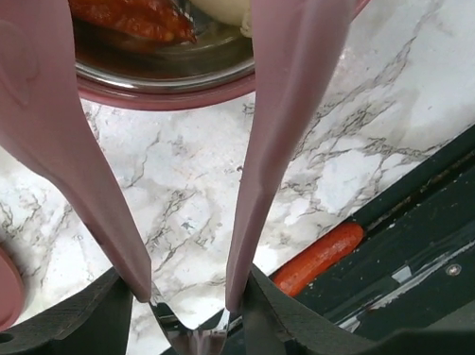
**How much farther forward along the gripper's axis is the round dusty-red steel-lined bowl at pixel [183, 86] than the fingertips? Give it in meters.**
0.03 meters

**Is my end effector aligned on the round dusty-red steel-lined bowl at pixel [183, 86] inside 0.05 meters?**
no

